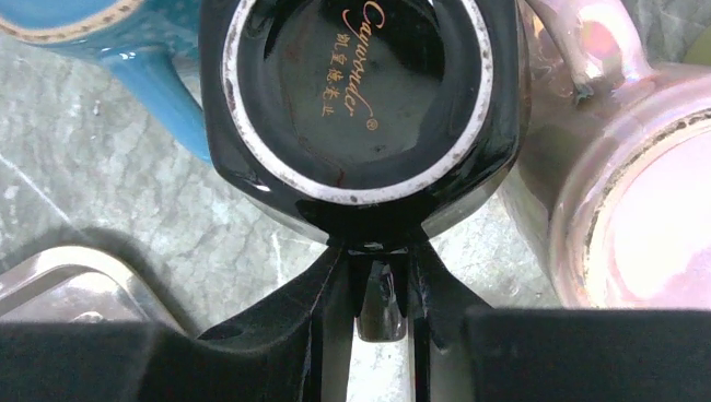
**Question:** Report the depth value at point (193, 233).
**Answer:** Approx. 255 mm

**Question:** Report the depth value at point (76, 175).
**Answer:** Approx. 250 mm

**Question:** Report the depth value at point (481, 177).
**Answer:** Approx. 94 mm

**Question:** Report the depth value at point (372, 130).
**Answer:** Approx. 95 mm

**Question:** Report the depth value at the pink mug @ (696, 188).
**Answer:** Approx. 106 mm

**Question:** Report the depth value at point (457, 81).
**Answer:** Approx. 92 mm

